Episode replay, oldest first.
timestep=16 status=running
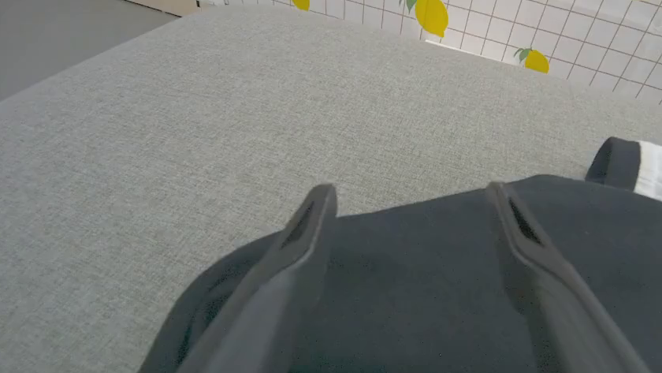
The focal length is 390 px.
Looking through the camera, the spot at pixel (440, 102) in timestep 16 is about 11.4 inches away.
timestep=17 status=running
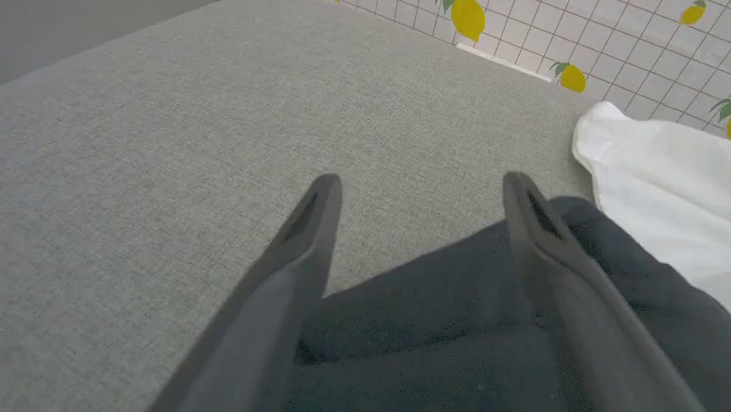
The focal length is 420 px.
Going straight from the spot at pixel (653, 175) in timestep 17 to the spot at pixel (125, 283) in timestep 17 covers 12.5 inches.
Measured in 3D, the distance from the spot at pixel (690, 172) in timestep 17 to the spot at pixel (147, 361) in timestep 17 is 13.1 inches.
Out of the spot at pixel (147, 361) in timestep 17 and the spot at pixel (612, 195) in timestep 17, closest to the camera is the spot at pixel (147, 361) in timestep 17.
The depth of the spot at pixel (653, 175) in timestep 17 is 10.7 inches.
